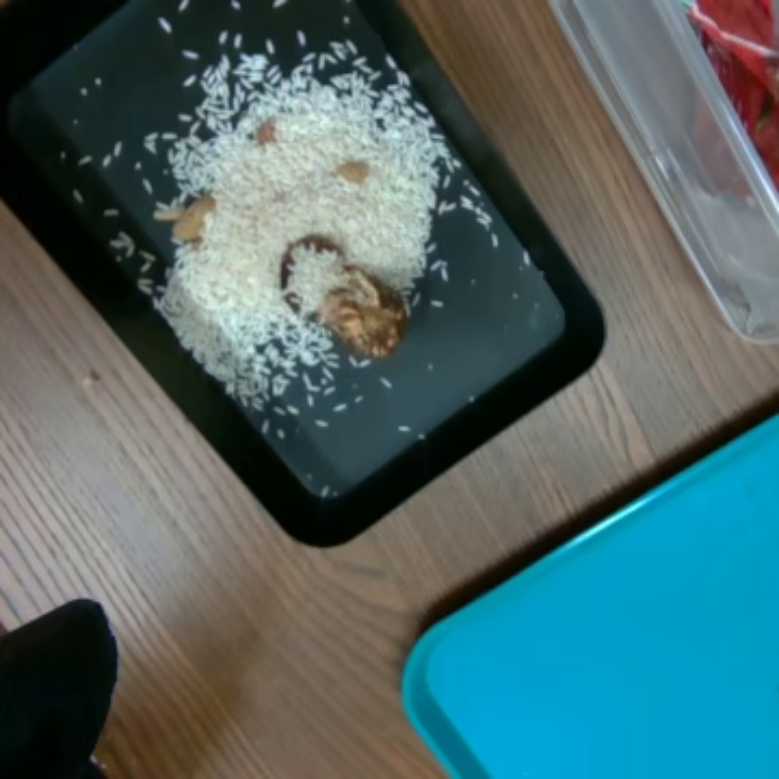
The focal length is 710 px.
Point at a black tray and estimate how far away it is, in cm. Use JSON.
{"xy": [505, 342], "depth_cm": 36.6}
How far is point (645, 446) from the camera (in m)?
0.39
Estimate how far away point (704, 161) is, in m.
0.34
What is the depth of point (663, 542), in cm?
39.6
